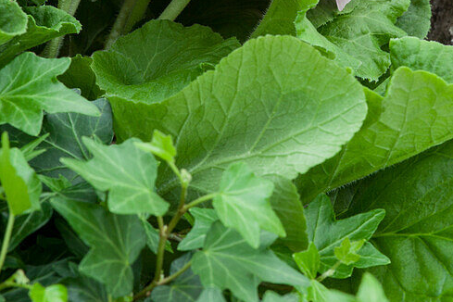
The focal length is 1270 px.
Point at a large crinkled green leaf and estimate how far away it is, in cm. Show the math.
Pixel: (255, 112)
Edge pixels: (119, 134), (362, 94)
Size in the image = √((362 - 119)² + (134 - 94)²) = 246 px
Actual size ≈ 7.0 cm
Depth = focal length × actual size / size in the image = 1270 × 7.0 / 246 = 36.1 cm
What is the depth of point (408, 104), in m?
0.375
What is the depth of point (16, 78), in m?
0.355
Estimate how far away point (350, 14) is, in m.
0.434
